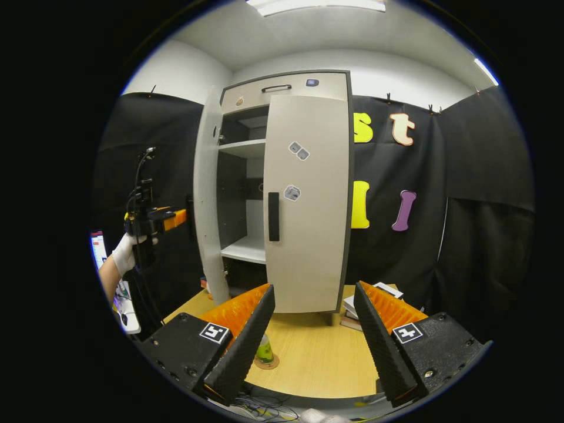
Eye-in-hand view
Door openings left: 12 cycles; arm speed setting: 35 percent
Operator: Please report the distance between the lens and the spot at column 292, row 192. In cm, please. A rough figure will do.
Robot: 48
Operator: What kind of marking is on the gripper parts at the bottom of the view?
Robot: Black and white square markers
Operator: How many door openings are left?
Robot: 12 cycles
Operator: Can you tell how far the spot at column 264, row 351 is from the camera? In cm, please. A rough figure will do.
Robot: 36
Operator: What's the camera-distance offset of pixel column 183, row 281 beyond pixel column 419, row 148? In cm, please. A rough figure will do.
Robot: 24
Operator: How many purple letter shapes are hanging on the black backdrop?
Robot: One
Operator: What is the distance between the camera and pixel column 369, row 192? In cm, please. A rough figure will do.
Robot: 95
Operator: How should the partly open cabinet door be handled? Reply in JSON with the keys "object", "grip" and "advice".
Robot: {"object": "cabinet door", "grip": "the dark vertical handle", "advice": "swing it slowly and keep fingers and grippers clear of the gap at the edge"}
